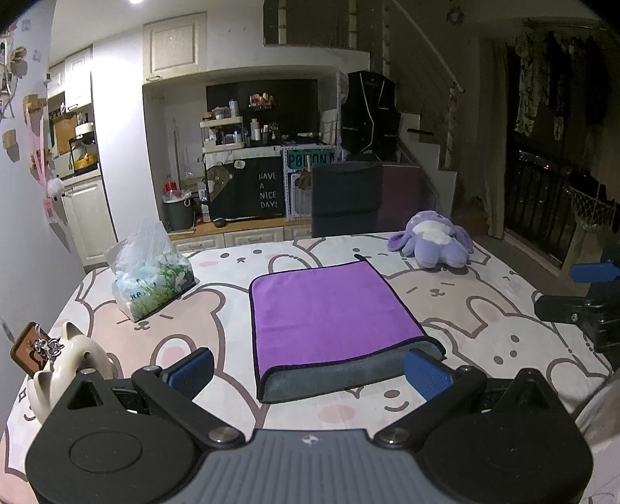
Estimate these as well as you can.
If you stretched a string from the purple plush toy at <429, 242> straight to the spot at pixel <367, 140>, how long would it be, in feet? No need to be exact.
approximately 5 ft

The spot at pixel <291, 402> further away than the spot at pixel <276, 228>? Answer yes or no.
no

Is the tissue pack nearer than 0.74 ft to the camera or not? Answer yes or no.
no

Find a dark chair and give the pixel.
<345, 201>

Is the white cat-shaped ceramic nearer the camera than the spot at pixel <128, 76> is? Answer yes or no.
yes

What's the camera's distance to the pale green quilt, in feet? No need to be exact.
no pale green quilt in view

